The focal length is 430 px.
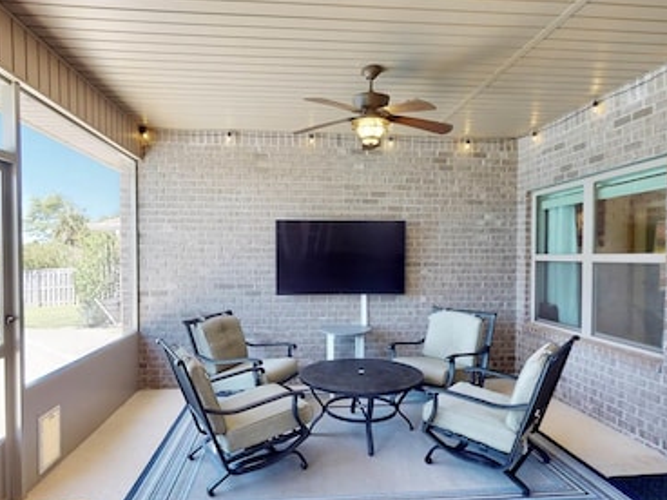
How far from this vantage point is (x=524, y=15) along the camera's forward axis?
2521mm

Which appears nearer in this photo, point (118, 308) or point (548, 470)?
point (548, 470)

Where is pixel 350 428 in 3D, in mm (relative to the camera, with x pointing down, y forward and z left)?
(1476, 3488, -134)

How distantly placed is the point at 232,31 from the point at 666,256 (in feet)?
11.1

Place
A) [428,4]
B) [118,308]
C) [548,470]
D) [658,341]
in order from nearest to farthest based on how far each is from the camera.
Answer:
[428,4] < [548,470] < [658,341] < [118,308]

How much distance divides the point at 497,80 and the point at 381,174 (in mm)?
1668

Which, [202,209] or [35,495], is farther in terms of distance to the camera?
[202,209]

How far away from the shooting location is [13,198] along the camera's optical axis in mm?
2594

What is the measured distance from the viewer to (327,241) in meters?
4.73

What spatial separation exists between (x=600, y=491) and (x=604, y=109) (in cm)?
303

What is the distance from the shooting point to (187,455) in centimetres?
302

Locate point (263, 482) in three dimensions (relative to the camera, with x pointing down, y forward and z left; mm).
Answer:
(1484, 2664, 449)

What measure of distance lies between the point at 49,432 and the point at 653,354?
4450mm

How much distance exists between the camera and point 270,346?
4.56 metres

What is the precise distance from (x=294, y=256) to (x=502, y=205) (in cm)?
247

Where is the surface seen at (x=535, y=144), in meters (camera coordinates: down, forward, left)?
(-1.14, 4.78, -2.18)

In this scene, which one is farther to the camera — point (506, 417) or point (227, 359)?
point (227, 359)

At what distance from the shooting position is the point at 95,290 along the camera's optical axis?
154 inches

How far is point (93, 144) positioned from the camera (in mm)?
3842

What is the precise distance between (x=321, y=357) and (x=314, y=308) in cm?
55

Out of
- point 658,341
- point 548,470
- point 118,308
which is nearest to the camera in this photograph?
point 548,470

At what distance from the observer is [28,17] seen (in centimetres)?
246

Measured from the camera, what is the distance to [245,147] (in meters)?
4.67
